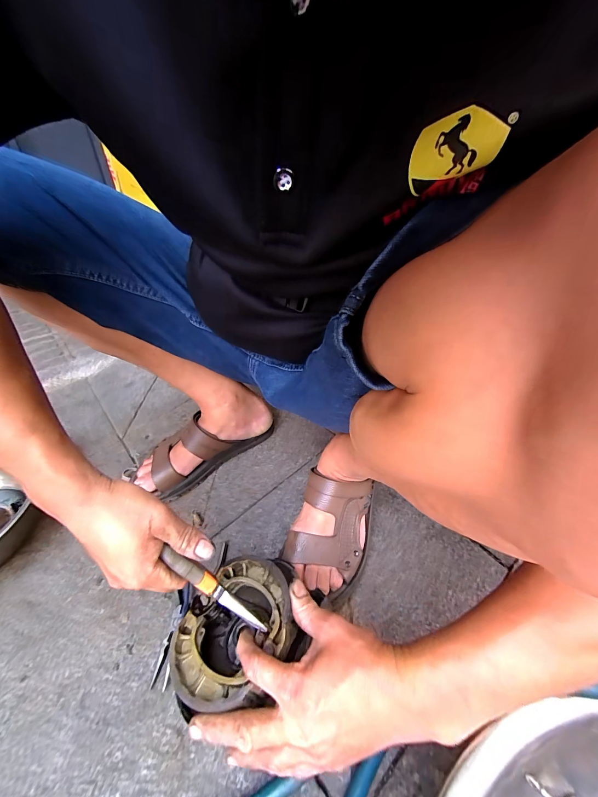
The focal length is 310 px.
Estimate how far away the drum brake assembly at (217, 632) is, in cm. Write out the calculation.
Edge pixels: (238, 557), (238, 710)
Physical size ~ 15.7 cm
Size in pixels = 710 - 557 = 153 px
Depth = focal length * physical size / size in pixels = 310 * 15.7 / 153 = 31.8 cm
